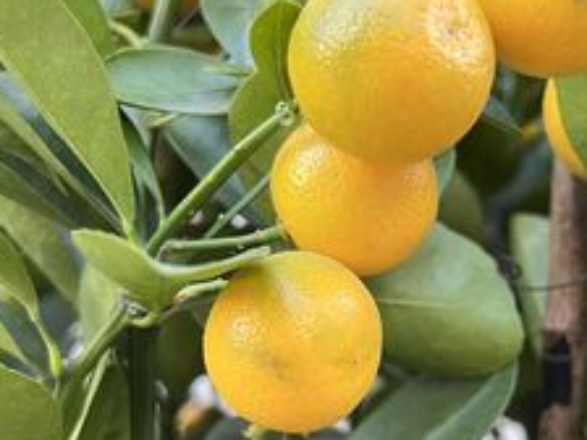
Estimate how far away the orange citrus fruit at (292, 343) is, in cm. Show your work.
Edge pixels: (292, 251), (292, 435)
True size ≈ 4.7 cm
Size in the image = 435 - 251 = 184 px
Focal length ≈ 1630 px
Distance from the camera = focal length * true size / size in the image = 1630 * 4.7 / 184 = 41.6 cm
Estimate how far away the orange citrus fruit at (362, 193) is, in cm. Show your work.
Edge pixels: (269, 182), (432, 228)
True size ≈ 4.5 cm
Size in the image = sqrt((432 - 269)^2 + (228 - 182)^2) = 169 px
Distance from the camera = focal length * true size / size in the image = 1630 * 4.5 / 169 = 43.4 cm
